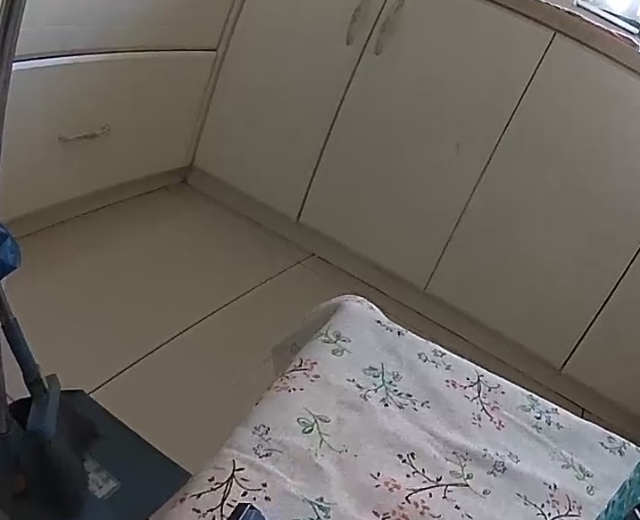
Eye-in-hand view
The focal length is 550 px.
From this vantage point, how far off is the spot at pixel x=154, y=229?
132.6 centimetres.

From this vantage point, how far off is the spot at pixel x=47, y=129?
102.5 centimetres.

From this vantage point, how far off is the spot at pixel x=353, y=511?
26.2 centimetres.

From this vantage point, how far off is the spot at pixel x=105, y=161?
123.9 centimetres.

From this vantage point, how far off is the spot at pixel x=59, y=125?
105.0 centimetres.

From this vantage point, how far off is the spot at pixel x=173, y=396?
89.5 centimetres.

